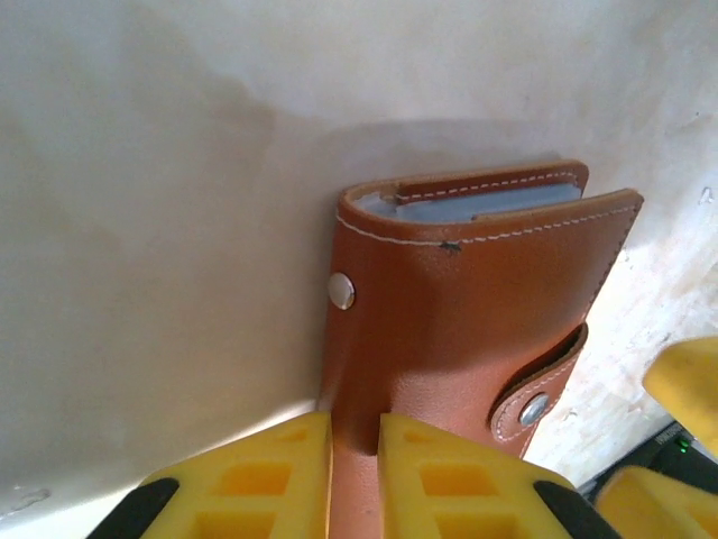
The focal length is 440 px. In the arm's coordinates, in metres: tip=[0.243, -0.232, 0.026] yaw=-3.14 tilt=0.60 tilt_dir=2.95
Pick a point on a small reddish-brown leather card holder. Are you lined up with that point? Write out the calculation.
Small reddish-brown leather card holder: at (467, 277)
Spot straight below the gripper: (355, 434)
Error right in the picture: about 0.017 m
Error up in the picture: about 0.038 m
Picture right, in the arm's axes = (cos(yaw), sin(yaw)) = (cos(-3.14), sin(-3.14)) = (-1.000, -0.002)
Picture up, in the arm's axes = (-sin(yaw), cos(yaw)) = (0.002, -1.000)
Move = error right * picture right + error up * picture up = 0.017 * (-1.000, -0.002) + 0.038 * (0.002, -1.000) = (-0.017, -0.038) m
Target = tip + move = (0.243, -0.232) + (-0.017, -0.038) = (0.226, -0.270) m
Length of the move = sqrt((-0.017)^2 + (-0.038)^2) = 0.042 m
Lined up (within 0.02 m)? 0.042 >= 0.02, so no
